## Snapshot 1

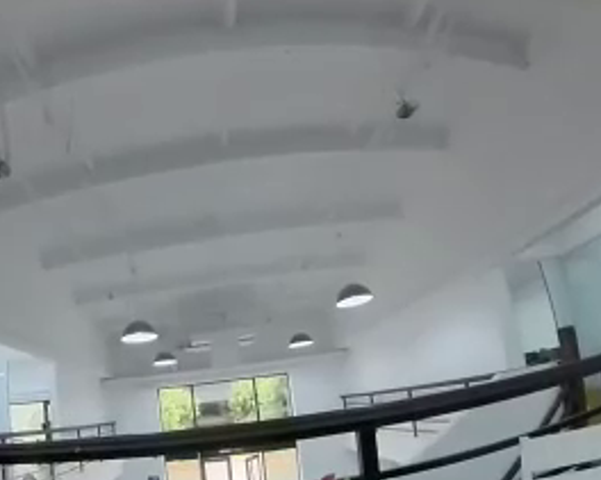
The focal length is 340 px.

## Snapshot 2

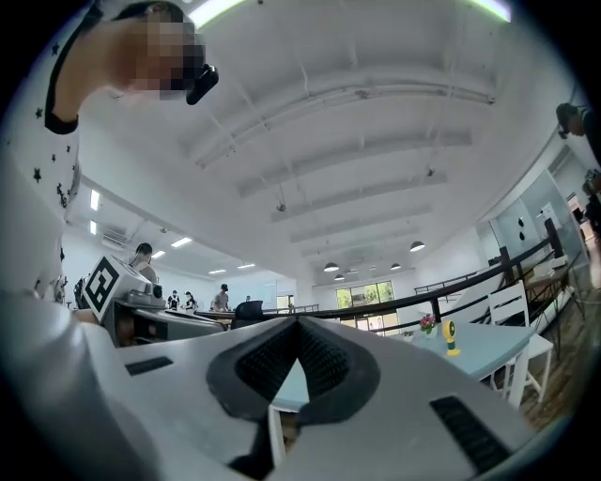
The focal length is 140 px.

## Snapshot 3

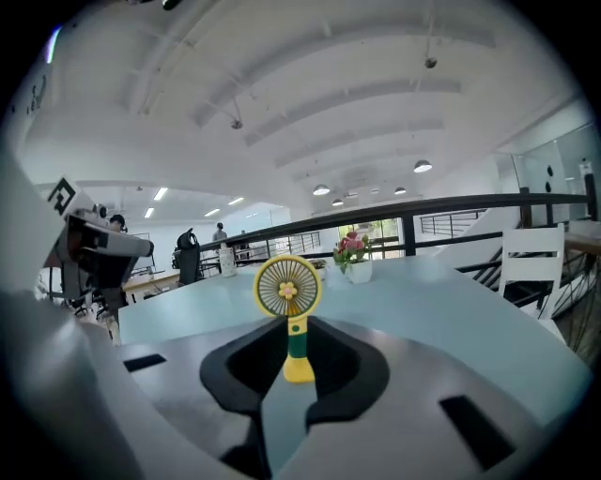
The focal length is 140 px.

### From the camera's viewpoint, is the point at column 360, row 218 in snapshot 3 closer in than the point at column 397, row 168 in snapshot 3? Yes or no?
Yes

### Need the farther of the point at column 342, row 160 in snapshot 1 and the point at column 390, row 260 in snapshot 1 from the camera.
The point at column 390, row 260 in snapshot 1

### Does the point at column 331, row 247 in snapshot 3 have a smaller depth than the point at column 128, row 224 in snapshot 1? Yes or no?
No

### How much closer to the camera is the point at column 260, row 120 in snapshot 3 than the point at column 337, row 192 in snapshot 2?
1.09 meters

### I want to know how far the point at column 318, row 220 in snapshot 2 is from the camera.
4.66 meters

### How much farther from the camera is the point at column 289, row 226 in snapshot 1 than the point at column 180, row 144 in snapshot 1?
1.74 meters

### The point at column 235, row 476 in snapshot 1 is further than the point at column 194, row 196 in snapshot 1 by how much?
2.15 meters

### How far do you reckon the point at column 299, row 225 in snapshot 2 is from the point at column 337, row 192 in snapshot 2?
1.71 meters

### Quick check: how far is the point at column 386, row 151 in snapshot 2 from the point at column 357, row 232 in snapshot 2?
3.39 meters

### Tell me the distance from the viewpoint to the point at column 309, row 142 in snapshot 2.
2.19 meters

